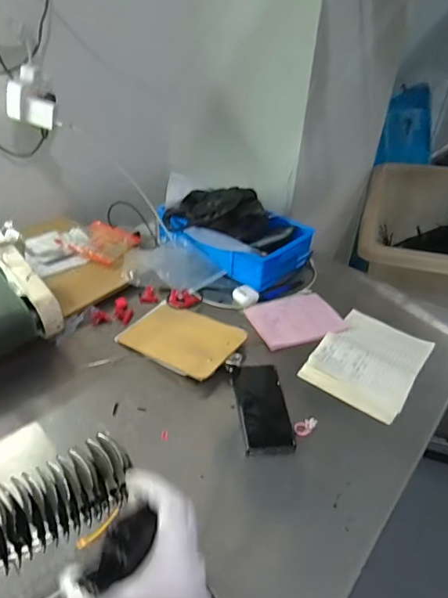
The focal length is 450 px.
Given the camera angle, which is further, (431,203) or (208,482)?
(431,203)

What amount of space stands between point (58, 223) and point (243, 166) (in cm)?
54.0

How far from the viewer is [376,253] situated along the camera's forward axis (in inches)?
48.88

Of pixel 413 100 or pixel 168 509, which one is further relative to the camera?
pixel 413 100

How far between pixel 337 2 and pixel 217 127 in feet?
1.398

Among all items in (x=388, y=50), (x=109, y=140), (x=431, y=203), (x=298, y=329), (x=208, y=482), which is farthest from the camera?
(x=431, y=203)

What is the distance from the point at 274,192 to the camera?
49.91 inches

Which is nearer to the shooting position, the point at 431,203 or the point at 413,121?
the point at 431,203

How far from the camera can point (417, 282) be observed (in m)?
1.228

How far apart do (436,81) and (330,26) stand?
5.085 ft

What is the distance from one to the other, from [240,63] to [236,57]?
16mm

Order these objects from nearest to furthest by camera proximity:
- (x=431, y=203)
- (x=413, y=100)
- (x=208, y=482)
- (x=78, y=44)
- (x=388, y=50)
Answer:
(x=208, y=482)
(x=78, y=44)
(x=388, y=50)
(x=431, y=203)
(x=413, y=100)

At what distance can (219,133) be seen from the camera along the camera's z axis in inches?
50.60

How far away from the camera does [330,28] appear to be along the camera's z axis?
1023 mm

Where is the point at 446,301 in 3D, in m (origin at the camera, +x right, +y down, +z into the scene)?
(0.598, 0.007, 1.203)

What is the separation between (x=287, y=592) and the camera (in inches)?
20.72

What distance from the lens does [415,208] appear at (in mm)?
1606

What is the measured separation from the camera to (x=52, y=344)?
82.0 cm

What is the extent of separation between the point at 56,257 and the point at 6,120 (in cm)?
32.4

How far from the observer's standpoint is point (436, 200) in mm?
1592

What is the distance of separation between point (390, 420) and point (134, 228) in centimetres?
77.1

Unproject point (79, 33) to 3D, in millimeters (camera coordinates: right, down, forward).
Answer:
(-320, -588, 988)

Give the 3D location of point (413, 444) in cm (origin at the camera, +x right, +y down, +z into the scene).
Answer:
(28.8, 22.2, 68.1)
